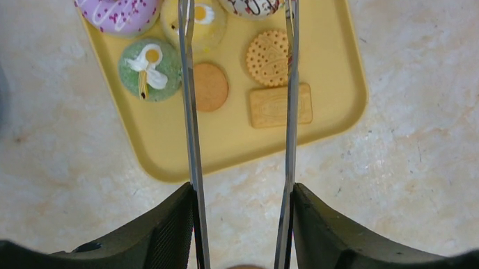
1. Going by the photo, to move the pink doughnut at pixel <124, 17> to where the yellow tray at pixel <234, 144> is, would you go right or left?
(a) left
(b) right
b
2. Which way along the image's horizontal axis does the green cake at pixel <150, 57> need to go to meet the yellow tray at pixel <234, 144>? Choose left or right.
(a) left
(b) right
b
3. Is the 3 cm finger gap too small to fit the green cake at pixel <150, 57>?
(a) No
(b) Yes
b
